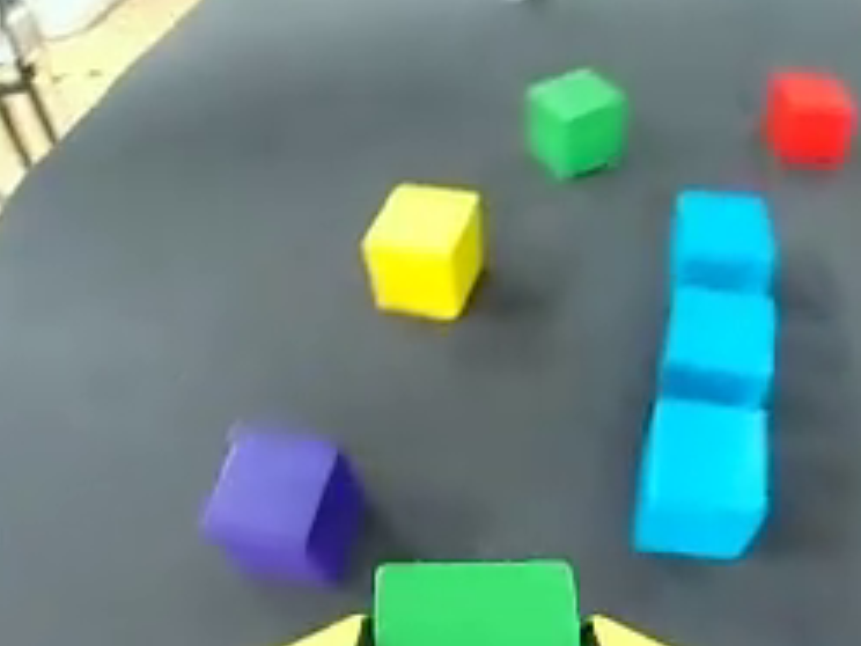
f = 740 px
The green cube at column 578, row 109 measures 4 centimetres across.
The depth at the purple cube at column 286, row 505 is 17 centimetres.
